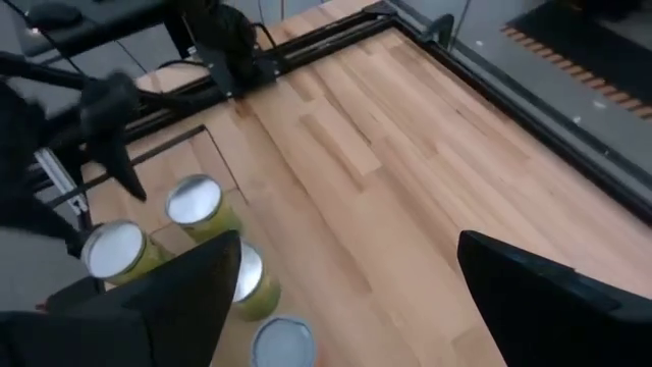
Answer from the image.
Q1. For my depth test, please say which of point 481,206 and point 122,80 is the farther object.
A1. point 481,206

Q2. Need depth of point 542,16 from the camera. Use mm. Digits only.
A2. 2154

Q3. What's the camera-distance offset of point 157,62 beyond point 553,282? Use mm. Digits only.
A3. 742

